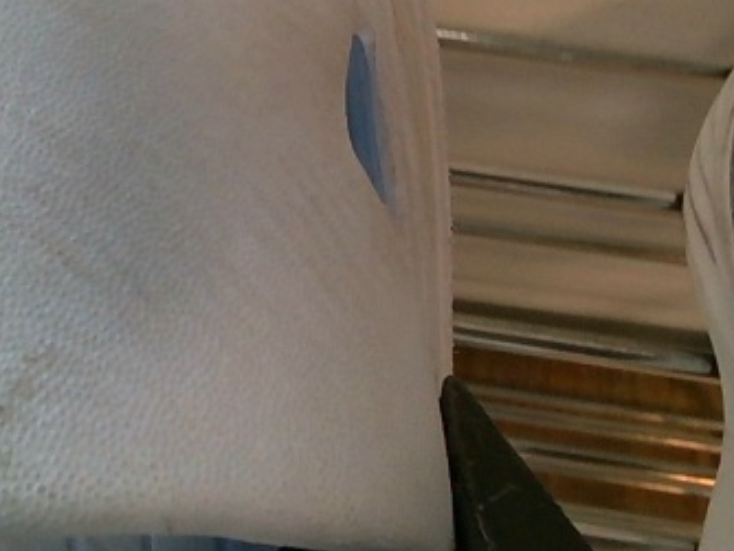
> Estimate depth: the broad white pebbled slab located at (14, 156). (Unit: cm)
5.8 centimetres
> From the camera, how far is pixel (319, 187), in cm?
7.0 centimetres
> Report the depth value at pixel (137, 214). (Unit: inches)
2.4 inches
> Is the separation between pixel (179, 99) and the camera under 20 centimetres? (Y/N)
Y
